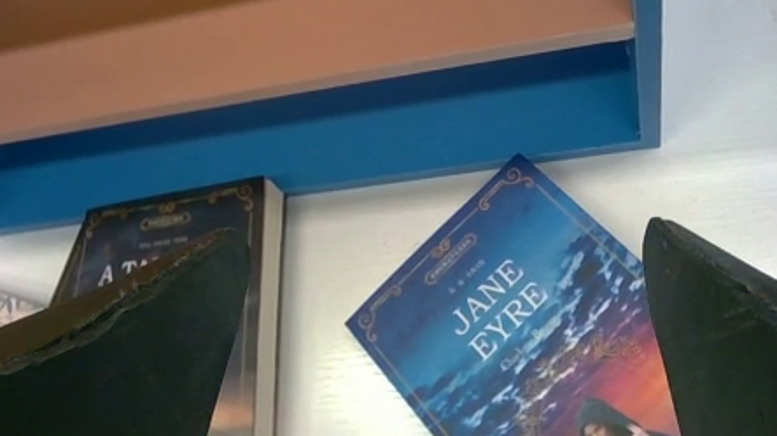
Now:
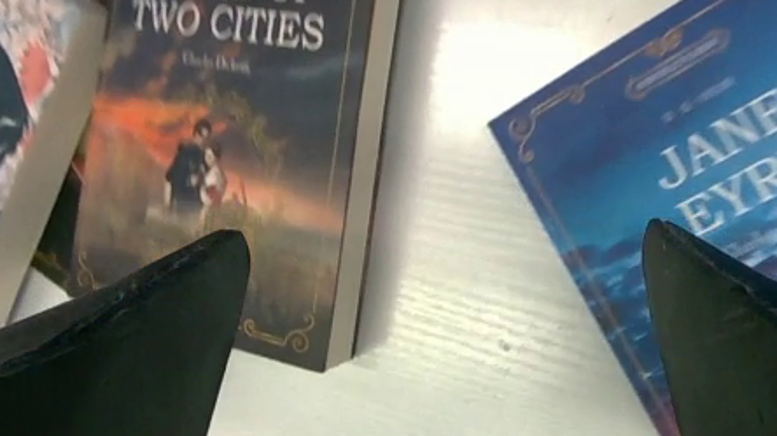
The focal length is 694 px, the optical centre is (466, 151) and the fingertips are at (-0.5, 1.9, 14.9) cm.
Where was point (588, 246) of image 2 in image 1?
[421, 386]
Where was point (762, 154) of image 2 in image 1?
[509, 299]
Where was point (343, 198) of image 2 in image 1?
[252, 396]
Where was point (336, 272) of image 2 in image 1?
out of view
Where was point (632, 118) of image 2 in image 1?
[432, 296]
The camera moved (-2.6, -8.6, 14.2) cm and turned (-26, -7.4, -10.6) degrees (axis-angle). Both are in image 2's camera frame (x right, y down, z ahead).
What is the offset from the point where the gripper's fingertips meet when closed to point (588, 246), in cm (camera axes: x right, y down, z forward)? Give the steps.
In image 1: (421, 386)
Lens distortion: small
Without the rotation = (421, 386) rotated by (26, 7.4, 10.6) degrees = (500, 60)
Disparity in y = 60 - 246 = -186 px
Pixels from centre = 60 - 151 = -91 px
Depth = (focal length * move down - pixels from centre * move ahead) / disparity = (694 * (-8.6) - (-91) * 14.2) / (-186) = (-5968.4 - (-1292.2)) / (-186) = -4676.2 / (-186) = 25.1 cm
Right of the camera = (x - centre x) * depth / focal length = (588 - 466) * 25.1 / 694 = 4.4 cm
Down from the camera = (y - centre y) * depth / focal length = (246 - 151) * 25.1 / 694 = 3.4 cm
From the fingertips = (right, down, depth) - fingertips = (4.4, 3.4, 25.1) - (-0.5, 1.9, 14.9) = (4.9, 1.5, 10.2) cm
Between the fingers? no
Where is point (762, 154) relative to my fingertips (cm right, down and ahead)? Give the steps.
In image 1: (509, 299)
Lens distortion: small
Without the rotation = (509, 299) rotated by (26, 7.4, 10.6) degrees = (603, -6)
Disparity in y = -6 - 154 = -160 px
Pixels from centre = -6 - 151 = -157 px
Depth = (focal length * move down - pixels from centre * move ahead) / disparity = (694 * (-8.6) - (-157) * 14.2) / (-160) = (-5968.4 - (-2229.4)) / (-160) = -3739 / (-160) = 23.4 cm
Right of the camera = (x - centre x) * depth / focal length = (762 - 466) * 23.4 / 694 = 10.0 cm
Down from the camera = (y - centre y) * depth / focal length = (154 - 151) * 23.4 / 694 = 0.1 cm
From the fingertips = (right, down, depth) - fingertips = (10.0, 0.1, 23.4) - (-0.5, 1.9, 14.9) = (10.5, -1.8, 8.5) cm
Between the fingers? no
